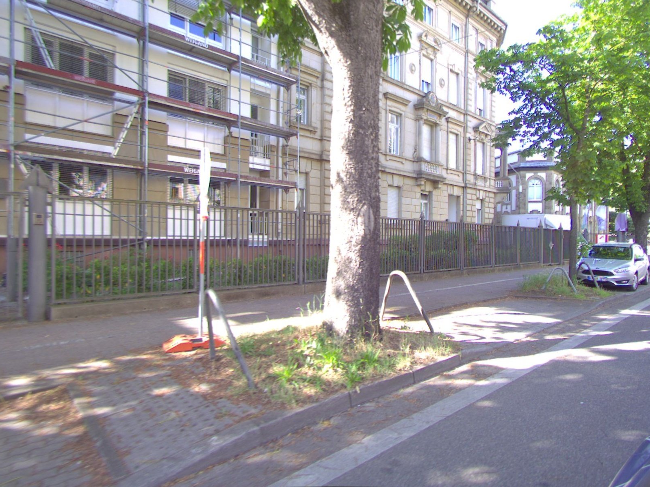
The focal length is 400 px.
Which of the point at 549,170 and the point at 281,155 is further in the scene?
the point at 549,170

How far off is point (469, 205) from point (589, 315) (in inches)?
730

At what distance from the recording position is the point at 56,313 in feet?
21.4

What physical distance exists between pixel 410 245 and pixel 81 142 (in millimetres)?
10314

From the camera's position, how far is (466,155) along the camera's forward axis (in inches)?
1027

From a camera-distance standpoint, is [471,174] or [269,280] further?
[471,174]

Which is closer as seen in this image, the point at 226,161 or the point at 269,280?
the point at 269,280

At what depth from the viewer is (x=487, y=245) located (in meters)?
16.3

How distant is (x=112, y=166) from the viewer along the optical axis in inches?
472

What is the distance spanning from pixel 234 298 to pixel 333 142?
4.73 meters

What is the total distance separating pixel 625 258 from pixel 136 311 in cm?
1410

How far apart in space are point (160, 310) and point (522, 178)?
37423mm

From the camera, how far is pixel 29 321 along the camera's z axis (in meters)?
6.39

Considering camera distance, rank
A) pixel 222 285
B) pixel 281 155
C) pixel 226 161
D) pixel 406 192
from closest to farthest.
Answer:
pixel 222 285 < pixel 226 161 < pixel 281 155 < pixel 406 192

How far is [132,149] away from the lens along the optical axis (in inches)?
505

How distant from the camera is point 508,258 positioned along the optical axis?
17629 mm

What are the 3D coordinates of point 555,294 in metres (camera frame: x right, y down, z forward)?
(6.07, 1.28, 10.46)

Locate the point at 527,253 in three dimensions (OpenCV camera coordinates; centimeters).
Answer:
(966, 44, 1899)

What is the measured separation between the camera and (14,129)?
429 inches

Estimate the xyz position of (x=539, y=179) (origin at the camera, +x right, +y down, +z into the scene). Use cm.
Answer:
(2011, -578, 3718)

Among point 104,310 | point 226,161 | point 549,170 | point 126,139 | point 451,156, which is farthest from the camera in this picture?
point 549,170

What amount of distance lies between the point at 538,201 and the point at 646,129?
1084 inches

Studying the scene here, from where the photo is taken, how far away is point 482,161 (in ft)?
90.7
